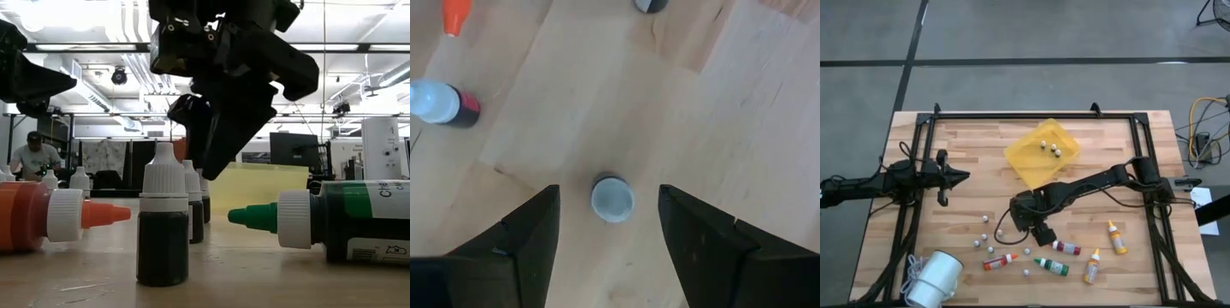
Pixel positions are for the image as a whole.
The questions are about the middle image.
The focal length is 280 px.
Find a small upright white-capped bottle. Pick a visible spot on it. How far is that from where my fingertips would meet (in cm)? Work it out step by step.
Where the fingertips would meet: pixel (615, 200), depth ≈ 10.9 cm
Small upright white-capped bottle: pixel (612, 198), depth ≈ 11.8 cm
Forward = object depth − fingertip depth = 11.8 − 10.9 = 0.9 cm
Right of the fingertips ≈ 0.0 cm
Down from the fingertips ≈ 0.1 cm
Distance = √(forward² + right² + down²) = √(0.9² + 0.0² + 0.1²) = 0.9 cm
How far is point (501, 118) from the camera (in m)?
0.148
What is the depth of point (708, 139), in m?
0.147
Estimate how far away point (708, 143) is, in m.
0.147
